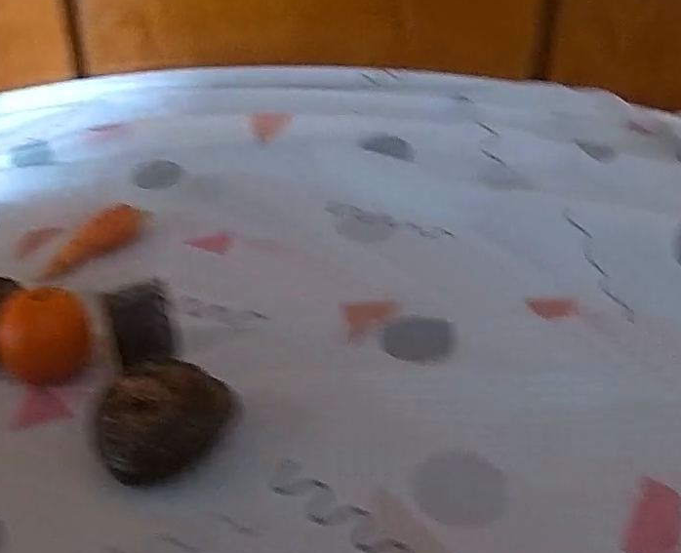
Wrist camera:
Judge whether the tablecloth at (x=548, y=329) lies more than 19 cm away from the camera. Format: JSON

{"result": true}

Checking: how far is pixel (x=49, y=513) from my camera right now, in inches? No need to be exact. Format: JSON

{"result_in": 7}

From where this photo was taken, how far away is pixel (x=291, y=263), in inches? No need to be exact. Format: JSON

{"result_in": 11}

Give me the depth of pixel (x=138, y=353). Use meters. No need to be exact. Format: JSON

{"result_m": 0.21}

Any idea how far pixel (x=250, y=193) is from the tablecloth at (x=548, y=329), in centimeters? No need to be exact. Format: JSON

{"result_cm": 18}

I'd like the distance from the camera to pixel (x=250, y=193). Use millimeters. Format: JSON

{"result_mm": 340}

